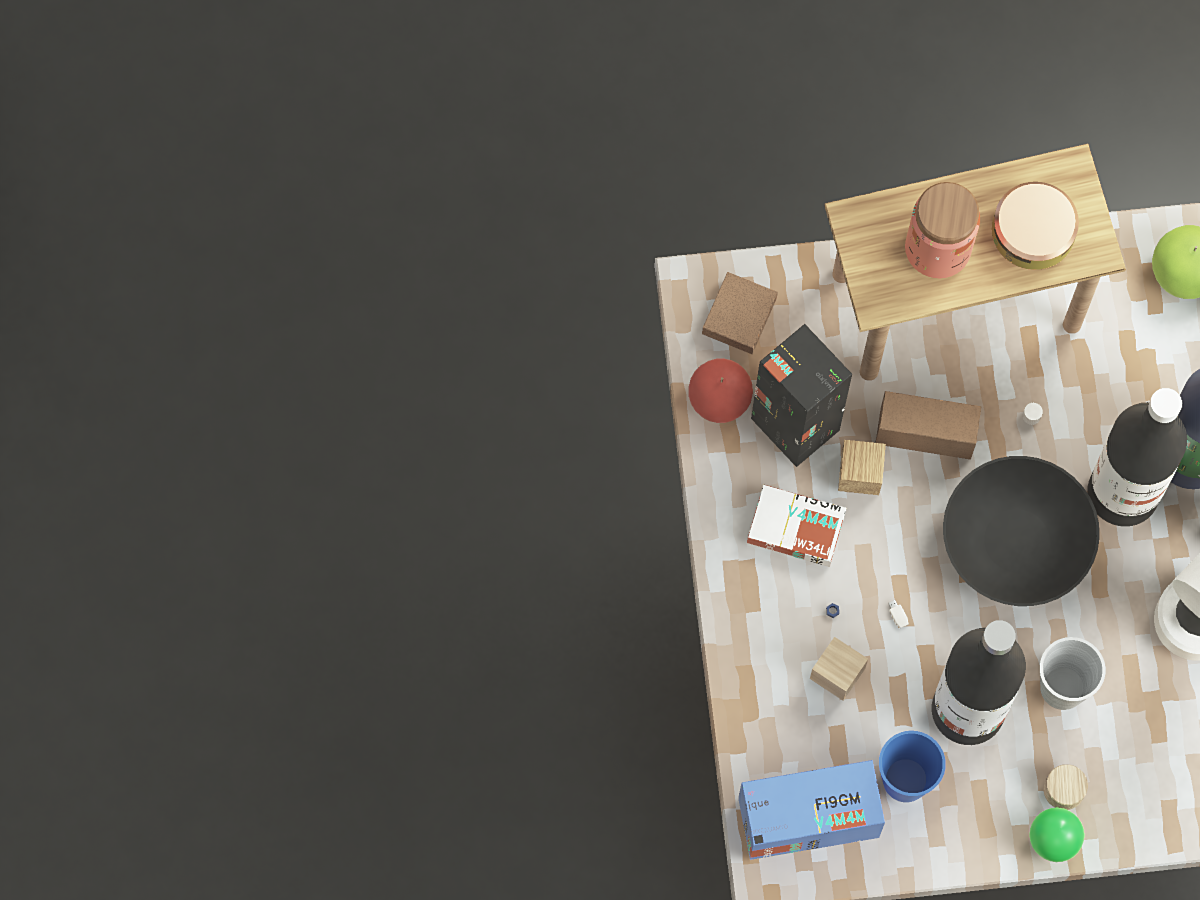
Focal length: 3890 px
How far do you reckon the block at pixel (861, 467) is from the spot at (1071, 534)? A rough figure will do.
0.2 meters
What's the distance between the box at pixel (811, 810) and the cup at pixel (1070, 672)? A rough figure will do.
0.3 meters
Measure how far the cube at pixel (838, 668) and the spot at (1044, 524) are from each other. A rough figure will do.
0.3 meters
